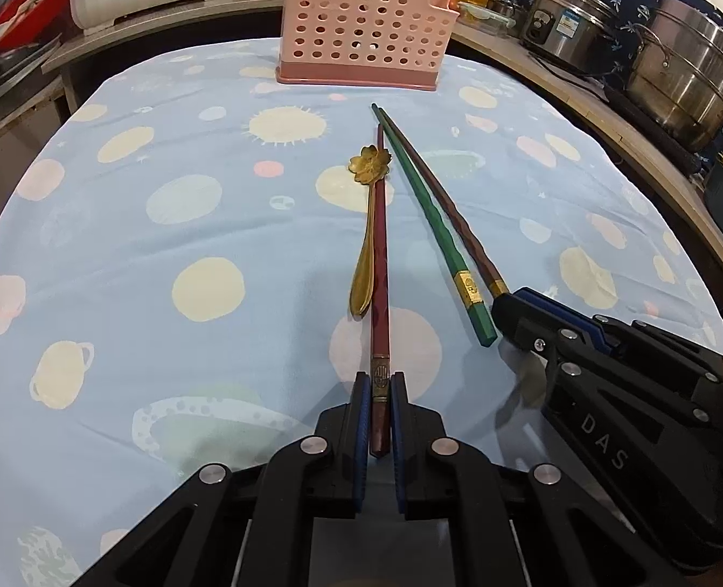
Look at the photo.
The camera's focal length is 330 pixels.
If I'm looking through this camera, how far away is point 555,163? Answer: about 28.0 centimeters
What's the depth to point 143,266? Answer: about 14.2 centimeters
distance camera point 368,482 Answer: about 10.5 centimeters
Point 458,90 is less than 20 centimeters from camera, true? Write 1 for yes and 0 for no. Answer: 0
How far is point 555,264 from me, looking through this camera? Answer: about 18.8 centimeters
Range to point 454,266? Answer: about 16.7 centimeters
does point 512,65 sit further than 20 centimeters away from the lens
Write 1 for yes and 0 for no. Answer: 1
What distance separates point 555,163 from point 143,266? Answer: about 35.9 centimeters
